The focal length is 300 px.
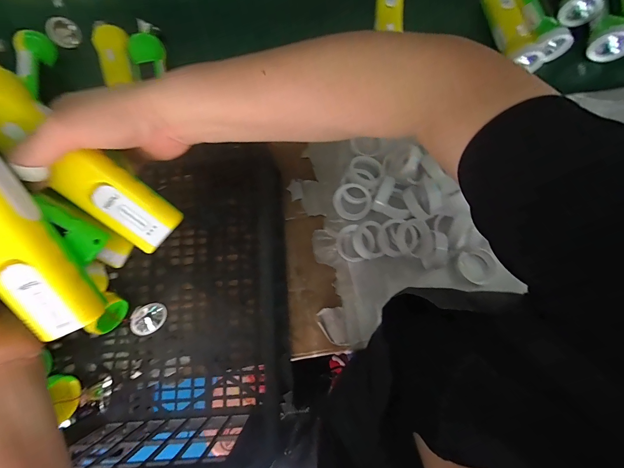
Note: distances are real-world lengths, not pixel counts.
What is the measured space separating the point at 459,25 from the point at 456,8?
32 mm

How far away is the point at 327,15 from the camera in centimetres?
61.8

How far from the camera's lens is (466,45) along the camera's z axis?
0.210m

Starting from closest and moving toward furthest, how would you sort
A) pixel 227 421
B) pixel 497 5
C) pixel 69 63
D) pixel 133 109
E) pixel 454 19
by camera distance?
pixel 133 109, pixel 227 421, pixel 497 5, pixel 69 63, pixel 454 19

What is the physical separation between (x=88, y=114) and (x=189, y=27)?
2.241 feet

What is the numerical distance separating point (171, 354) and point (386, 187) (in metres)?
0.375

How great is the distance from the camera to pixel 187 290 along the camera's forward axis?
0.436 metres

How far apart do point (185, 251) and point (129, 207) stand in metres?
0.229

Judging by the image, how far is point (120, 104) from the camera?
0.652 feet

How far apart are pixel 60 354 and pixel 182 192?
0.277 meters

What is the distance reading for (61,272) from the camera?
199mm

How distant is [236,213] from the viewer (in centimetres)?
45.3

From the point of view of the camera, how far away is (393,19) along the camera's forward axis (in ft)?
1.510

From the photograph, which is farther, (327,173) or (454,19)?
(454,19)

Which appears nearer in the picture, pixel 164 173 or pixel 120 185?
pixel 120 185

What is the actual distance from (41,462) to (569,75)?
799 mm

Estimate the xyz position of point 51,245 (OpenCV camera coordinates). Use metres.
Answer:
(-0.171, 0.008, 0.197)

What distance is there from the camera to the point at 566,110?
177 mm

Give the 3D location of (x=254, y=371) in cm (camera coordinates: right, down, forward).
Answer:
(-7.8, 18.8, 40.8)

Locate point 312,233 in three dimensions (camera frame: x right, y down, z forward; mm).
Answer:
(1, 0, 451)

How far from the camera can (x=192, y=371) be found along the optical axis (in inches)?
16.12

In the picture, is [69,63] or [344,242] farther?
[69,63]

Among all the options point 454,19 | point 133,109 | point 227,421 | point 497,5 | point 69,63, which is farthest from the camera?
point 454,19
